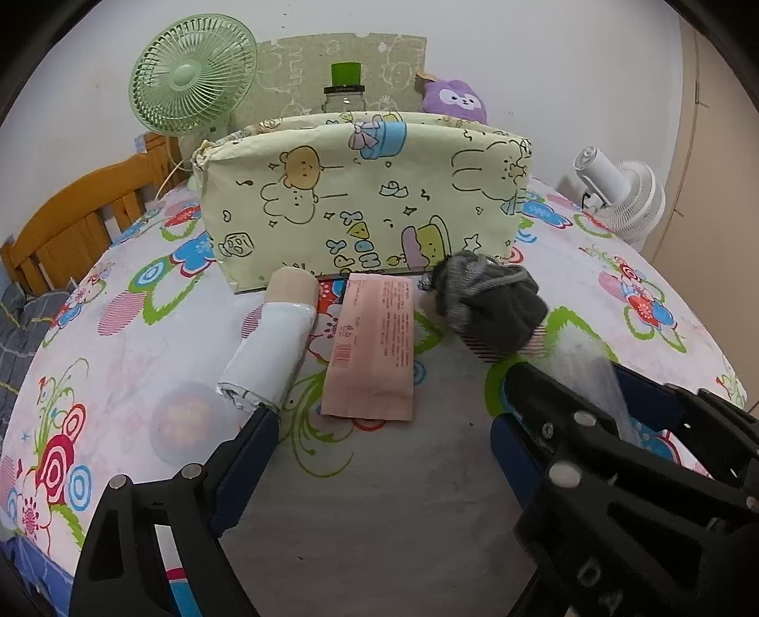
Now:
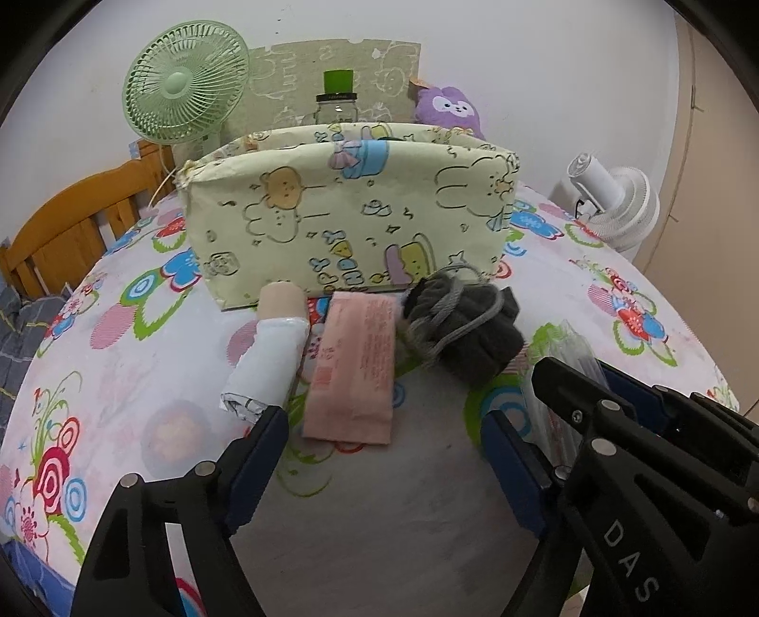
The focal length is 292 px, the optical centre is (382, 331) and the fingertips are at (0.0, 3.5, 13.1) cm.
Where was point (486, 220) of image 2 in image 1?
[500, 204]
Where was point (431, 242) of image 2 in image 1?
[447, 224]
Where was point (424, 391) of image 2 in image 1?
[445, 368]
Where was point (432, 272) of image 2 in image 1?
[448, 255]
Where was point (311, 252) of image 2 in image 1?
[328, 233]
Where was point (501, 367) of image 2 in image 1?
[521, 345]
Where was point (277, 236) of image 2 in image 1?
[294, 216]
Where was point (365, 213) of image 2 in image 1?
[383, 194]
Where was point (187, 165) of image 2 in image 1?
[204, 145]
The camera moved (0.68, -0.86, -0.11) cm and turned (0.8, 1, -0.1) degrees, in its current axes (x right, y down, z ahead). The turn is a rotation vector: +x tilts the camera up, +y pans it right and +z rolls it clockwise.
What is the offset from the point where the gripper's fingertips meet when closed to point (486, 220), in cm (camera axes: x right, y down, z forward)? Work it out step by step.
Match in image 1: (500, 204)
Lens distortion: too large to triangulate
Estimated depth ~ 16.2 cm
Right of the camera ~ 6.4 cm
Down from the camera ~ -6.8 cm
From the fingertips = (right, down, depth) - fingertips = (6.4, -6.8, 16.2) - (0.0, 3.5, 13.1) = (6.4, -10.3, 3.1) cm
Is that point where the fingertips would close? no
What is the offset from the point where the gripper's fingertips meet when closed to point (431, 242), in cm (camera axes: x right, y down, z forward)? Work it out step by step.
Match in image 1: (447, 224)
Lens distortion: too large to triangulate
Estimated depth ~ 16.6 cm
Right of the camera ~ 2.9 cm
Down from the camera ~ -5.3 cm
From the fingertips = (right, down, depth) - fingertips = (2.9, -5.3, 16.6) - (0.0, 3.5, 13.1) = (2.9, -8.8, 3.5) cm
Is that point where the fingertips would close? no
